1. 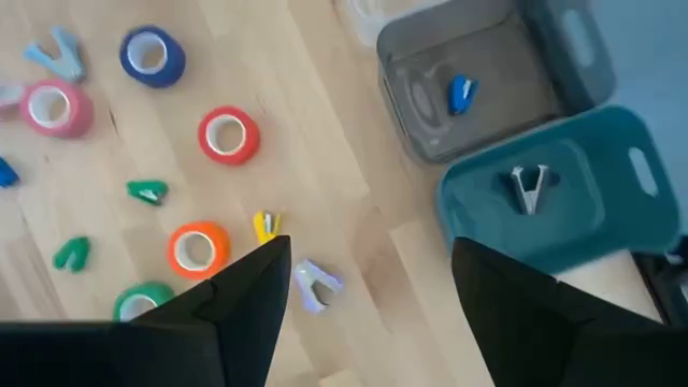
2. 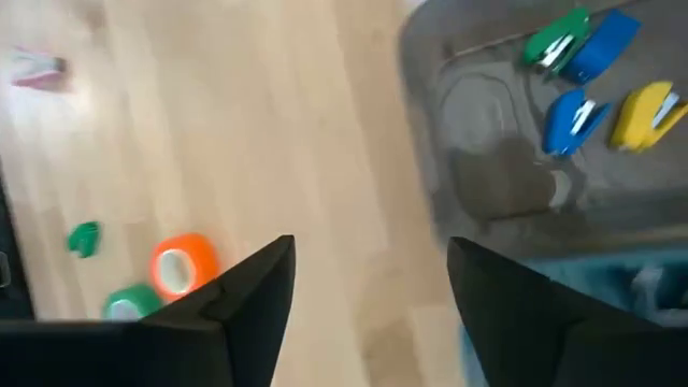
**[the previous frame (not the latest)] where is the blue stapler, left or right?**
right

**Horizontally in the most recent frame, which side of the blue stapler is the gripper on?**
left

